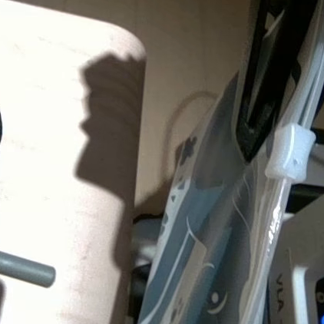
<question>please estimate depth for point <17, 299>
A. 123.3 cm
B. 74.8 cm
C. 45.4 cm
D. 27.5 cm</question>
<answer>D</answer>
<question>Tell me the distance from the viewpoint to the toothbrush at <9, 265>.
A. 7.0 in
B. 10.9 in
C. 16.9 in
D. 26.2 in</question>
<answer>B</answer>
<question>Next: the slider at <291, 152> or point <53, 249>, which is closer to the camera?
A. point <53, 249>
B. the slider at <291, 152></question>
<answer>B</answer>
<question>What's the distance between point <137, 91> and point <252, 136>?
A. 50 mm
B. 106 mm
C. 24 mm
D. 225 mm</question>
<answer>D</answer>
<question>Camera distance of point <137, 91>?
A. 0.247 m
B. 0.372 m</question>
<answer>B</answer>
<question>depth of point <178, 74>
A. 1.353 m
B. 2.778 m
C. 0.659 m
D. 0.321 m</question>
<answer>A</answer>
